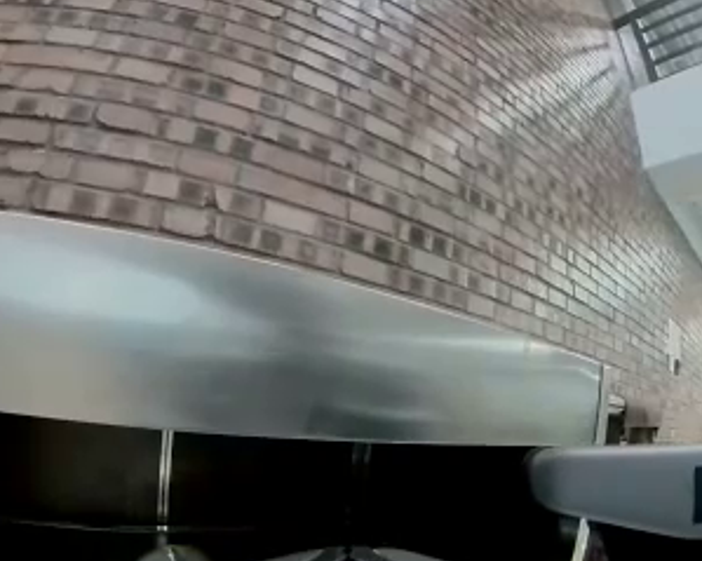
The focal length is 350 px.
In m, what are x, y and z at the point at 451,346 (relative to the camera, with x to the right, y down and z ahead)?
(0.061, 0.038, 0.207)

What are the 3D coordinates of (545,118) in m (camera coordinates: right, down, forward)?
(0.774, -0.689, 1.366)

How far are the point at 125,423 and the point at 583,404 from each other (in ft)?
1.13

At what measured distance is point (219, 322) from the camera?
0.481 feet

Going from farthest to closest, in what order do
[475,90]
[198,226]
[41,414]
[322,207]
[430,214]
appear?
[475,90] → [430,214] → [322,207] → [198,226] → [41,414]

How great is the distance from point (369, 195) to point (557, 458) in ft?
2.58

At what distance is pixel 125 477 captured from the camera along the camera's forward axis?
423 mm

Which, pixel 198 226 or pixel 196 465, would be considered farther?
pixel 198 226

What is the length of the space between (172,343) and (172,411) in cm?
2.8

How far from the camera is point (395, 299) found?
0.19m

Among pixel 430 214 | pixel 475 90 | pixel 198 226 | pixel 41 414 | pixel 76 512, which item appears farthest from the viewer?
pixel 475 90

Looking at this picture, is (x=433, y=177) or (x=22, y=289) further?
(x=433, y=177)

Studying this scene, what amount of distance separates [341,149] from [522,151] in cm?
73.7

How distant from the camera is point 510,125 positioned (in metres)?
1.21

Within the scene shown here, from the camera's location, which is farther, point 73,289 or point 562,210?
point 562,210

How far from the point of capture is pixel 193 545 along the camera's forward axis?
42.6 centimetres

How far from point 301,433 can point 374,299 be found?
0.255 ft

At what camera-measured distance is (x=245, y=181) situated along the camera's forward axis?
0.72 m

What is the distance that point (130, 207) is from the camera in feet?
1.98

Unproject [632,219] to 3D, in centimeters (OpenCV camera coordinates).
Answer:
(149.6, -40.8, 169.4)

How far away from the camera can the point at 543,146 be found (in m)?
1.30

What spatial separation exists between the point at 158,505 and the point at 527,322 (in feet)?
3.56

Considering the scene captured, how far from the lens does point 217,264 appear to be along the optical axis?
5.96 inches
